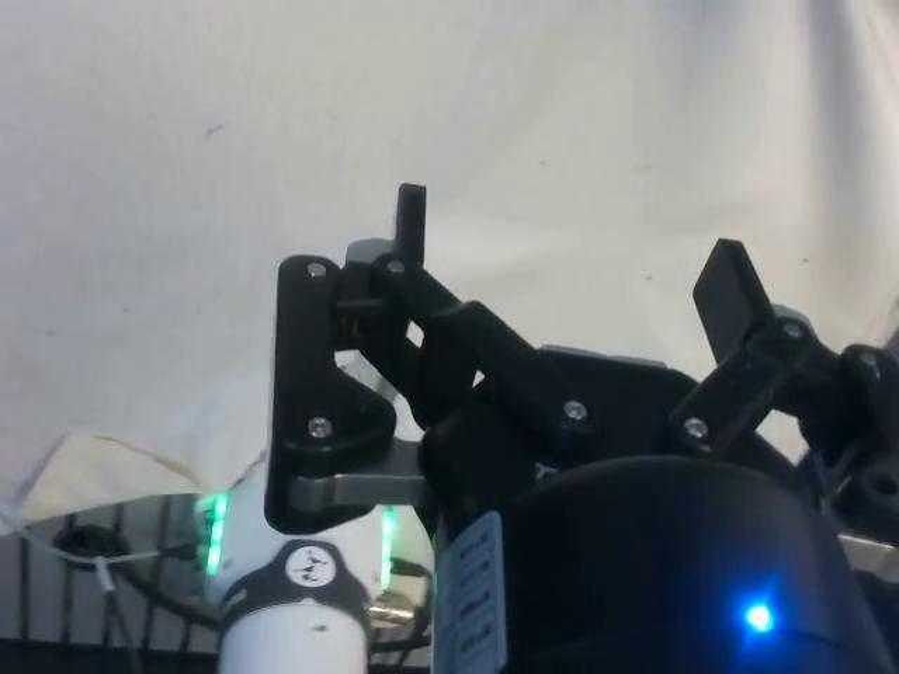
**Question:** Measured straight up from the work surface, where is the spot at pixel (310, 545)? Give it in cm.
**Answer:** 11.9 cm

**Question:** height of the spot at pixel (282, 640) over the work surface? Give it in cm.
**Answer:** 19.6 cm

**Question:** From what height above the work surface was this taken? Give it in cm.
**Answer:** 54.7 cm

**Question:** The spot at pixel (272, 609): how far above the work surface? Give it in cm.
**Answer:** 17.0 cm

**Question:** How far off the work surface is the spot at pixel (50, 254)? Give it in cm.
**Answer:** 0.0 cm

